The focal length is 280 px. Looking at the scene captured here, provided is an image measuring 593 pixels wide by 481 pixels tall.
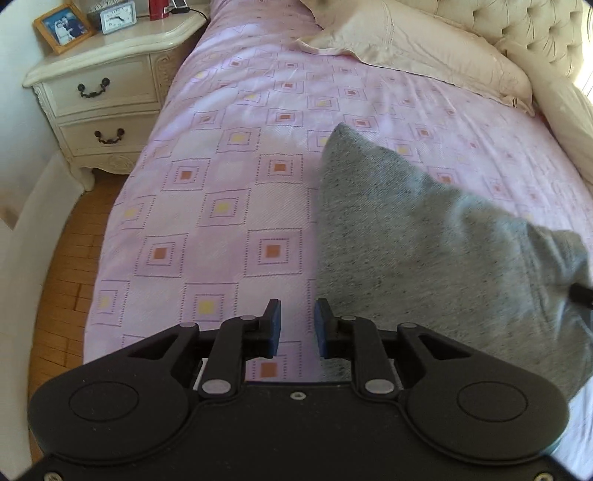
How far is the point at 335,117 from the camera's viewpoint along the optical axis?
290 millimetres

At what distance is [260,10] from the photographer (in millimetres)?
530

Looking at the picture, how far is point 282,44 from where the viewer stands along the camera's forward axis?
1.342ft

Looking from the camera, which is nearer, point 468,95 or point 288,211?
point 288,211

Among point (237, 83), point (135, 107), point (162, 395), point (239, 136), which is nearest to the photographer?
point (162, 395)

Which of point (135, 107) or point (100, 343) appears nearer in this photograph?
point (100, 343)

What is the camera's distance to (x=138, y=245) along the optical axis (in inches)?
7.58

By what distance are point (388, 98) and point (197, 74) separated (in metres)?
0.27

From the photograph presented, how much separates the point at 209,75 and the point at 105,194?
0.80 metres

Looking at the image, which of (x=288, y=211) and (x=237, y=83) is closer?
(x=288, y=211)

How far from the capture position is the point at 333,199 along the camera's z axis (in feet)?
0.62

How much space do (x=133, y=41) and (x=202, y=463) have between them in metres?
0.74

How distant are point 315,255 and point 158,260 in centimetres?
11.6

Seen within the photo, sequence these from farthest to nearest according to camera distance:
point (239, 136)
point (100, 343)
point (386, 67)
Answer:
point (386, 67)
point (239, 136)
point (100, 343)

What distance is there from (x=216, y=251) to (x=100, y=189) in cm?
99.2

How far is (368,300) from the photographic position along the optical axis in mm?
150

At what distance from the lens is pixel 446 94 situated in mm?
404

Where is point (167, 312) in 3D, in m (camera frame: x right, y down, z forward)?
(-0.090, 0.047, 0.170)

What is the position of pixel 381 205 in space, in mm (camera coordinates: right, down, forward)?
(54, -24, 177)

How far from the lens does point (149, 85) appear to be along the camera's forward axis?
536 millimetres

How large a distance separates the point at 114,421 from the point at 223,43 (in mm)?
546

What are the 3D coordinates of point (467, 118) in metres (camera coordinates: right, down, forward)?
(0.277, -0.204, 0.363)

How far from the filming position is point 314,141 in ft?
0.86
